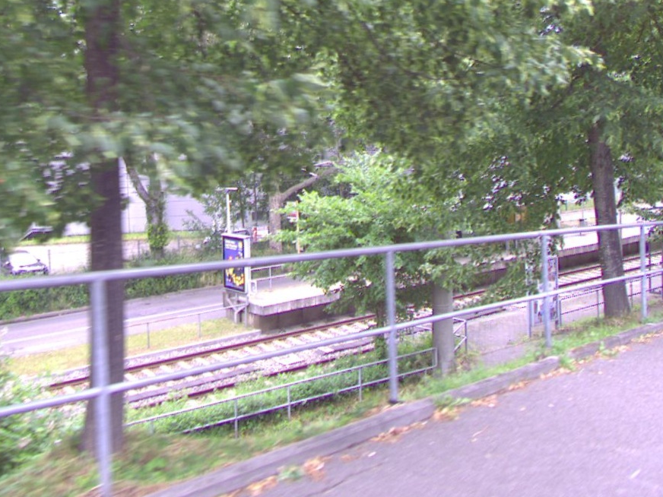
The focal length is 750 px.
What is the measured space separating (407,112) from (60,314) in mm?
28687

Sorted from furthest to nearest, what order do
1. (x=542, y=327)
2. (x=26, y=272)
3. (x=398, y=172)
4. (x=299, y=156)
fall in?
(x=26, y=272), (x=542, y=327), (x=398, y=172), (x=299, y=156)

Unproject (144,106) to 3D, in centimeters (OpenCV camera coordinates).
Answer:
(-83, -60, 325)

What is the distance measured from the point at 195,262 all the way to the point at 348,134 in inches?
1248

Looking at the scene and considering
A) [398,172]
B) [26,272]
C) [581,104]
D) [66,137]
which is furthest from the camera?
[26,272]

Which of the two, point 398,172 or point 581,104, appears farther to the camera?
point 581,104

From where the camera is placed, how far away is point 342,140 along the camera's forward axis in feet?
16.0

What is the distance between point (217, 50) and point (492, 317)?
1049 inches

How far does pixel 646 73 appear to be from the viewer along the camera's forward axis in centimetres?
941

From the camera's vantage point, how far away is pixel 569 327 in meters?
24.2

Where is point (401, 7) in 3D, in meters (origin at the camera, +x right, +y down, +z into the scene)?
(0.43, -1.43, 4.70)

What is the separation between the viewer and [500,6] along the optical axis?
4.56 m

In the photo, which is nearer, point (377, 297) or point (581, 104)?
point (581, 104)

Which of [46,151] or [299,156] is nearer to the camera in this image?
[46,151]

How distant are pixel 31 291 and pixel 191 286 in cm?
790

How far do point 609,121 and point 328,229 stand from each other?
9.86 meters

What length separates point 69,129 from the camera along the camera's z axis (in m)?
2.82

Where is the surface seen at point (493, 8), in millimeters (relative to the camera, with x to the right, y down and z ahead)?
(928, -1349, 4532)

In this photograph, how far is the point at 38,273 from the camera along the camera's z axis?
35216 millimetres

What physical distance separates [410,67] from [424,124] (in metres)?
0.45

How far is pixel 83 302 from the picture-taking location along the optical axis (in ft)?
104

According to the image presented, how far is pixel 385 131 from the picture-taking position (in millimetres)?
5421

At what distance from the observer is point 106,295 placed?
32.8 m
